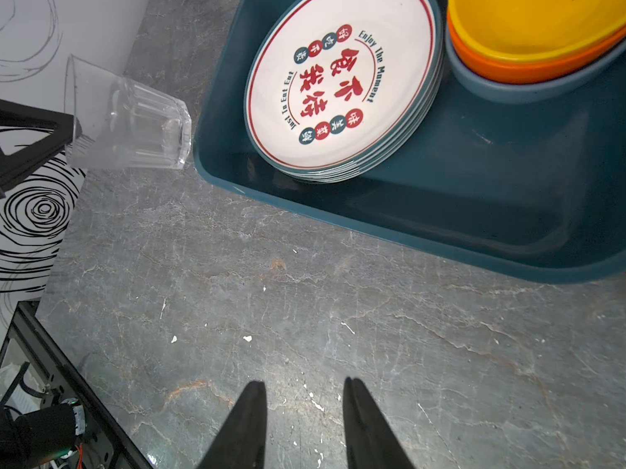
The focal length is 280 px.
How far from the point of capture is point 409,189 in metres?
0.258

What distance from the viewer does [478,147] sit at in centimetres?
24.0

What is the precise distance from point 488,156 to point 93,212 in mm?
601

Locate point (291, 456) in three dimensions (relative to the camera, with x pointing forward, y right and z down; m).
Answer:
(0.265, -0.021, 0.196)

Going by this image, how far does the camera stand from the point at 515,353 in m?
0.211

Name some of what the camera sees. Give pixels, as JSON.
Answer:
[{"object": "clear cup", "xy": [129, 128]}]

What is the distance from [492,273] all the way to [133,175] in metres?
0.514

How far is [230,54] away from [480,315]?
33.8 centimetres

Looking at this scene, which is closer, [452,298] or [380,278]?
[452,298]

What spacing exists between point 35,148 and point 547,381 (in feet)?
1.410

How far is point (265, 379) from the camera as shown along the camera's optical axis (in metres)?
0.290

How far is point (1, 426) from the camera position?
0.310 metres

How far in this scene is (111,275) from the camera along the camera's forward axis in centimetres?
43.4

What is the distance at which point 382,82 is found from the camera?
258 millimetres

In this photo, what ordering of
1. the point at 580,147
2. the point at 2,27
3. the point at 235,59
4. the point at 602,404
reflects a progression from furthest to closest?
the point at 2,27 > the point at 235,59 > the point at 580,147 > the point at 602,404

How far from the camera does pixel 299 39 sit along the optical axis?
1.019ft

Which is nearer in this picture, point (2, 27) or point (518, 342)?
point (518, 342)

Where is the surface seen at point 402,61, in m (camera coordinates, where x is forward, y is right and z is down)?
(0.248, 0.078, -0.142)
